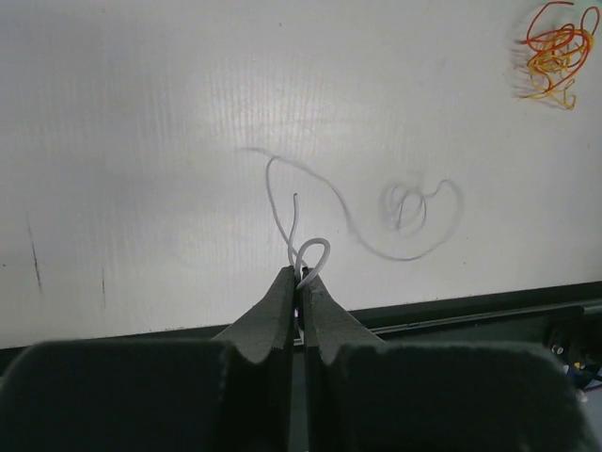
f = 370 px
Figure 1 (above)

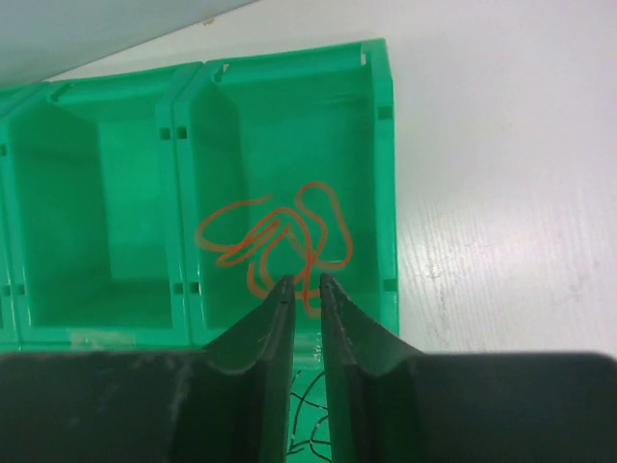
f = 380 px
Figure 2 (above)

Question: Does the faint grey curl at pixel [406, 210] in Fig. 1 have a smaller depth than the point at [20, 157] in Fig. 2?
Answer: No

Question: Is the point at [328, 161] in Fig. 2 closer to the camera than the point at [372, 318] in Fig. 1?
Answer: Yes

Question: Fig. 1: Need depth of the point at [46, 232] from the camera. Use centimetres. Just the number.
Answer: 24.9

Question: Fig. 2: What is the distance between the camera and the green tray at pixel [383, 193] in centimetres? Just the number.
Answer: 18.9

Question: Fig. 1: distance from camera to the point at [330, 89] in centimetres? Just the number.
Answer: 28.0

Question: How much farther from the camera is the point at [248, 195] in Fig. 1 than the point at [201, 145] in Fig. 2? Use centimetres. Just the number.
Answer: 6.6

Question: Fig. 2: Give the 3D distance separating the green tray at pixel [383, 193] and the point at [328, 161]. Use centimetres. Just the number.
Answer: 8.8

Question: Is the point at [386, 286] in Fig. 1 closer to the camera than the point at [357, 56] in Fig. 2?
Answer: No

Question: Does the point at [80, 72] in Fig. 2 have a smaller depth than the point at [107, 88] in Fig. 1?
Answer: No

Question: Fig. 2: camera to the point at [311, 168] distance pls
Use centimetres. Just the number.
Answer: 27.0

